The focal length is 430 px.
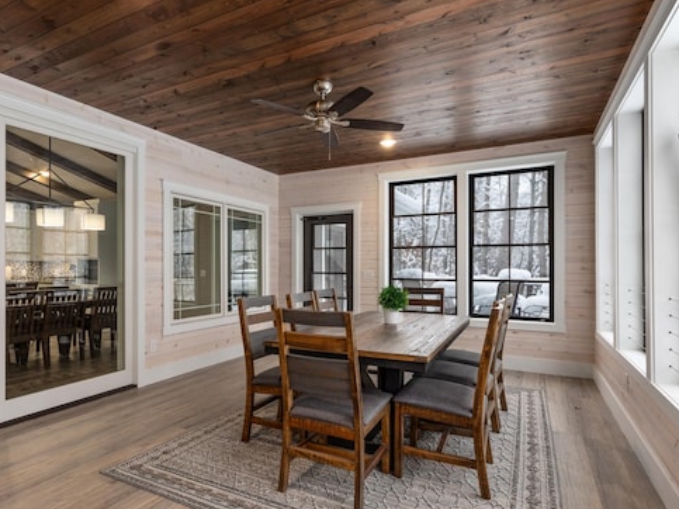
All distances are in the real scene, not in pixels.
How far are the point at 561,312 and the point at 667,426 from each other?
8.92ft

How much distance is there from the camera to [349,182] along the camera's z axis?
20.1 feet

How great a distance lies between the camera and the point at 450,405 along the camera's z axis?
237 centimetres

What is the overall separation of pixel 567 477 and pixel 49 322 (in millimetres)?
4013

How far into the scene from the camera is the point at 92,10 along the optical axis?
2408 mm

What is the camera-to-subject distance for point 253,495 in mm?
2234

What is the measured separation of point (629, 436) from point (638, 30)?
8.61 feet

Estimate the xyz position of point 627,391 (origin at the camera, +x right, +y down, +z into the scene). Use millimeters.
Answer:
(2079, 999, 3271)

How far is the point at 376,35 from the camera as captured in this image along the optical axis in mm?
2766

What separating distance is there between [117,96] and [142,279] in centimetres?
173

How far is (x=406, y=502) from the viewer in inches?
87.7

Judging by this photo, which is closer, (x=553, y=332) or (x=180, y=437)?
(x=180, y=437)

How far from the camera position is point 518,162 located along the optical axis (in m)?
5.20

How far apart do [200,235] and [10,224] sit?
215 centimetres

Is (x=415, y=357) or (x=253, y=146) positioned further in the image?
(x=253, y=146)

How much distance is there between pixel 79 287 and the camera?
3.80 m

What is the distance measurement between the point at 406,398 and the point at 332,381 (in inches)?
22.8

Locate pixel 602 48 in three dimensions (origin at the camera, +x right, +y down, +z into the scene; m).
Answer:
(1.73, -1.36, 3.04)

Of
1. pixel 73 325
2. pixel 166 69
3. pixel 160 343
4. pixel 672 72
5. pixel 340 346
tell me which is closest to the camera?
pixel 340 346

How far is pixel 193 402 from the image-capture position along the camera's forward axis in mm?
3733

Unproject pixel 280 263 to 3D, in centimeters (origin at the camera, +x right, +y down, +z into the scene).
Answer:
(-92, 15, 658)

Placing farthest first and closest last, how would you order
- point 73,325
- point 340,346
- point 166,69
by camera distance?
point 73,325
point 166,69
point 340,346

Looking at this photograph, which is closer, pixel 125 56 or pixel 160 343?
pixel 125 56
